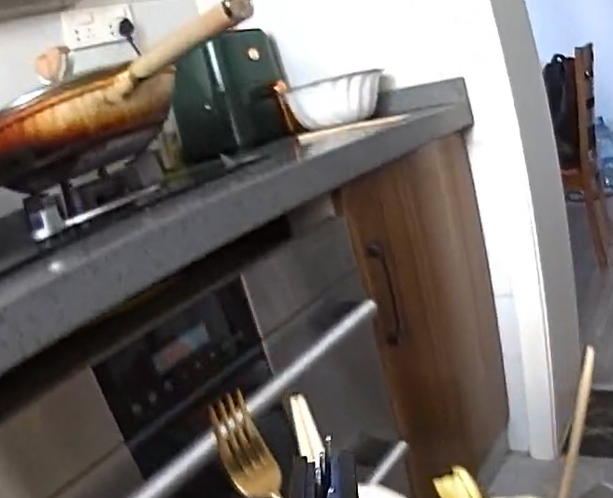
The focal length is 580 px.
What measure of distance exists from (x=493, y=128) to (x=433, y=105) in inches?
4.76

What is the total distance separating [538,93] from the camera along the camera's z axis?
1.10m

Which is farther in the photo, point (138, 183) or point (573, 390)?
point (573, 390)

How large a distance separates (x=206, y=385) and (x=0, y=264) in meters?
0.23

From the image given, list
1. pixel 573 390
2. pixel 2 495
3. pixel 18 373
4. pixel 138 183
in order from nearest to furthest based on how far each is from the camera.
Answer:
pixel 2 495 → pixel 18 373 → pixel 138 183 → pixel 573 390

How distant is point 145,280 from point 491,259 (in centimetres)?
80.7

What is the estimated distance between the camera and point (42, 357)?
44.9cm

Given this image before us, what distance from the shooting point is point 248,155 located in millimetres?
895

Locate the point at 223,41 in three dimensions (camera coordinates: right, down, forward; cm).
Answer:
(-16.1, -40.9, 107.1)

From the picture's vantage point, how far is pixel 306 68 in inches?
46.51

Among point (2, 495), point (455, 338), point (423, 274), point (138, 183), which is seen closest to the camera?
point (2, 495)

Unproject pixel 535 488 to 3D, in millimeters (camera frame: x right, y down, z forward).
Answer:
(487, 493, 1069)

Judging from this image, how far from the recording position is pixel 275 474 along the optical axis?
293 mm

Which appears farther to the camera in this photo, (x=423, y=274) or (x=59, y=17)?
(x=59, y=17)

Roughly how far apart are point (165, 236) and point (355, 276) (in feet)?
1.05

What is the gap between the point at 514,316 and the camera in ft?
3.62

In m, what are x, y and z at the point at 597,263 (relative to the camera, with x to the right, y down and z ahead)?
(1.160, 0.027, 2.099)

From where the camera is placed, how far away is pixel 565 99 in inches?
75.14

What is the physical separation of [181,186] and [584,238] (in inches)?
87.19

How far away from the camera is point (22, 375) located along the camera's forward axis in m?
0.42

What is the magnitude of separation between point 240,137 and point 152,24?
0.36 metres

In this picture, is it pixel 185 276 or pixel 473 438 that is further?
pixel 473 438

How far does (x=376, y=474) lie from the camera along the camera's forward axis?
0.68 m
